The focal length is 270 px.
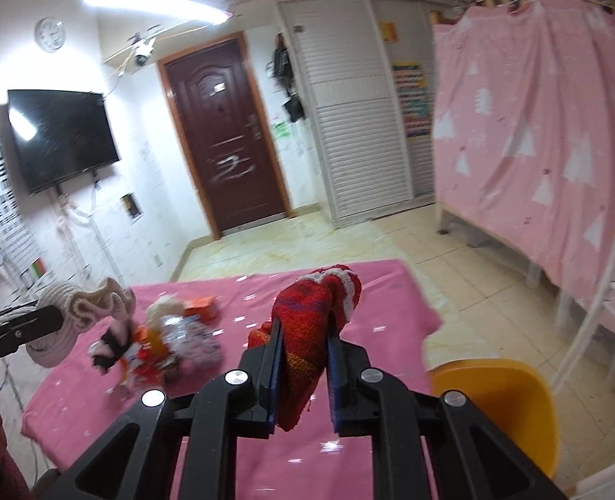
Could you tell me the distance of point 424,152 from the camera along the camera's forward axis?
2.233 m

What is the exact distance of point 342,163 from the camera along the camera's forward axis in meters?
2.135

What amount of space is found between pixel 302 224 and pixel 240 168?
0.861 metres

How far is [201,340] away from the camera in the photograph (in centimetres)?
26.9

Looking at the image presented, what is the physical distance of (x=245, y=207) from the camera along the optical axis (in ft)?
9.185

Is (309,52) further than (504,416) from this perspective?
Yes

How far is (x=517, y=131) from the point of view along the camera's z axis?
3.118 ft

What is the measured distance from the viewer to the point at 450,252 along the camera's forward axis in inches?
65.12

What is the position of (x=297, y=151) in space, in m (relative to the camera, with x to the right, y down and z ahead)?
(-0.100, -0.994, 2.609)

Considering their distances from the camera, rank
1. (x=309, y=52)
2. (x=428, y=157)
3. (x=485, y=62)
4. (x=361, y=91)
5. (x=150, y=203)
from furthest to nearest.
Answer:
1. (x=428, y=157)
2. (x=150, y=203)
3. (x=361, y=91)
4. (x=309, y=52)
5. (x=485, y=62)

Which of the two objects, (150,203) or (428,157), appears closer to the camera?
(150,203)

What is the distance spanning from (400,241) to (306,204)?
1.255 m

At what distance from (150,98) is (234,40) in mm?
1006

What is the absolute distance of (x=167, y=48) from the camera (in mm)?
1741

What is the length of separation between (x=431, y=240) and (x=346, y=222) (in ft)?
2.576

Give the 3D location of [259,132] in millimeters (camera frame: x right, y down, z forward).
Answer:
(-472, -1174, 2506)

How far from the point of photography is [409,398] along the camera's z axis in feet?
0.211

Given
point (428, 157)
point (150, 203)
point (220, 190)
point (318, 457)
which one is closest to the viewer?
point (318, 457)

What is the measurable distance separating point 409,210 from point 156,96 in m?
2.721

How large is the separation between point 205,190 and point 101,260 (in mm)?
1567

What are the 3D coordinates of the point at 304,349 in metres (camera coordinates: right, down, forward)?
(-0.001, 0.037, 0.098)

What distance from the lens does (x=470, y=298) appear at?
1.251 meters

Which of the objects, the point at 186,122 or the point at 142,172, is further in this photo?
the point at 186,122
